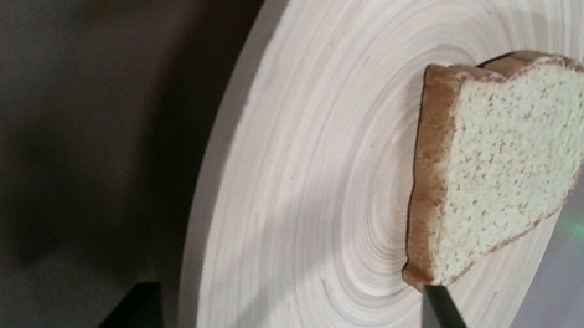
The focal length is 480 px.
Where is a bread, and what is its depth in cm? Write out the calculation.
Pixel: (511, 159)
Opposite edges: (489, 253), (513, 52)
Size in pixels = √((513 − 489)² + (253 − 52)²) = 202 px
Actual size ≈ 11.0 cm
Distance = focal length × actual size ÷ size in pixels = 480 × 11.0 ÷ 202 = 26.1 cm
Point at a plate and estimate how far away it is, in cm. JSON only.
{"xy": [330, 154], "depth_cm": 17.2}
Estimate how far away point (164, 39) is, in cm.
13.5
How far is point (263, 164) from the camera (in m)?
0.13
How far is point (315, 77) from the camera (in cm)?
14.0
